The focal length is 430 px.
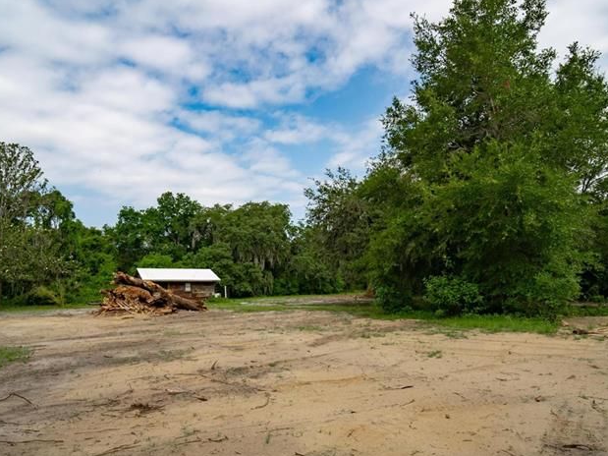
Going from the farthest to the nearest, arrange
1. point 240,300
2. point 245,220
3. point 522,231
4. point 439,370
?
point 245,220, point 240,300, point 522,231, point 439,370

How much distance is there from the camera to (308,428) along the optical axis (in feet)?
14.5

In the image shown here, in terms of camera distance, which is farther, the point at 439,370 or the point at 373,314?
the point at 373,314

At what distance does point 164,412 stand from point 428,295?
539 inches

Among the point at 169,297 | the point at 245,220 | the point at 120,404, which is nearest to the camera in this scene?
the point at 120,404

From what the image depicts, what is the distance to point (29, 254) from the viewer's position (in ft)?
95.1

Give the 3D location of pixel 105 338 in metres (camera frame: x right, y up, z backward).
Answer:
(-5.92, -3.33, -12.21)

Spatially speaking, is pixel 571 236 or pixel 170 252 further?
pixel 170 252

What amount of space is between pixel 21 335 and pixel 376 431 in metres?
13.2

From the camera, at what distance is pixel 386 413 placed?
4969 millimetres

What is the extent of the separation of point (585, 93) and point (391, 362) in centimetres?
1733

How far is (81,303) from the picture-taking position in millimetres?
33652

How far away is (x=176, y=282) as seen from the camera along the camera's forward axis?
37.8m

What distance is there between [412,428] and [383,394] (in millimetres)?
1399

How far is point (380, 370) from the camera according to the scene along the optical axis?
7.29 metres

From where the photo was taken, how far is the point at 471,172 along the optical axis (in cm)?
1559

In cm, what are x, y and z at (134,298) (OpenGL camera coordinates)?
(-910, -383, -2218)

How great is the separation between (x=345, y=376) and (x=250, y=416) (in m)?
2.43

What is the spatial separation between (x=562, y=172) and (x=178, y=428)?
1766 cm

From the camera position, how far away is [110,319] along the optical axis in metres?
19.0

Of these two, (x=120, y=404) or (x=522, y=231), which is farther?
(x=522, y=231)

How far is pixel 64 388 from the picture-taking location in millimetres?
6255

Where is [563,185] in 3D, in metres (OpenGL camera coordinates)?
(8.65, 1.34, -14.77)
